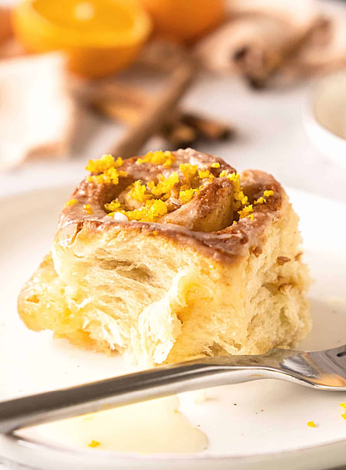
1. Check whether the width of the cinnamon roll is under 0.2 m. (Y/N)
Y
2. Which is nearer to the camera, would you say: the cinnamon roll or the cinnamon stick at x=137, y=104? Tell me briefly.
The cinnamon roll is nearer.
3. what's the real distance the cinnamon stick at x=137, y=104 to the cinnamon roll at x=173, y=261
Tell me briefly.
They're about 0.23 m apart.
